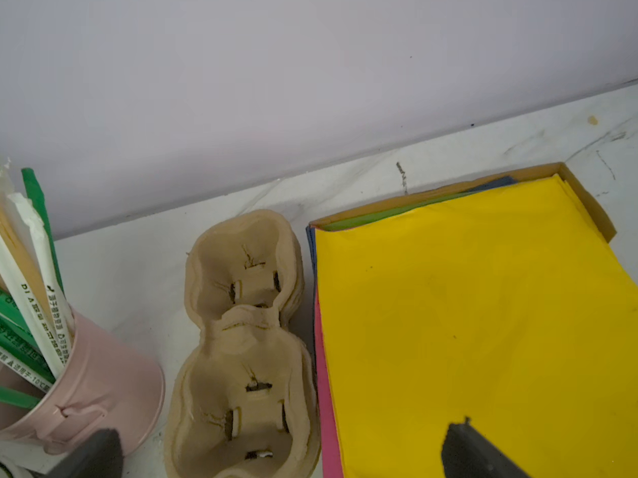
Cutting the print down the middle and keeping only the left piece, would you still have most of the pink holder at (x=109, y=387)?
yes

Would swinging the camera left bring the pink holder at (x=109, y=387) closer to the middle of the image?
yes

